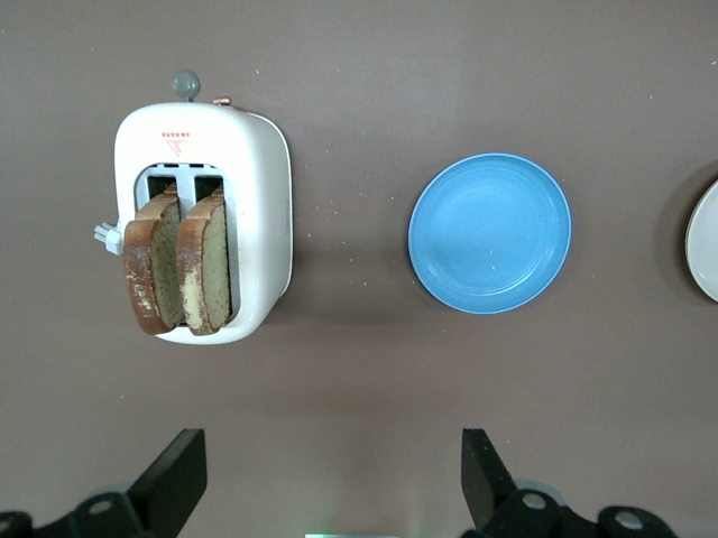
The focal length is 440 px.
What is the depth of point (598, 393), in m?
0.613
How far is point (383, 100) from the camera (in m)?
0.511
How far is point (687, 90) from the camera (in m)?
0.507
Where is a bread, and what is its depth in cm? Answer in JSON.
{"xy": [150, 234], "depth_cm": 33.0}
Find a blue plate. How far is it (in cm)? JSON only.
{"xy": [489, 229], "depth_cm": 54.7}
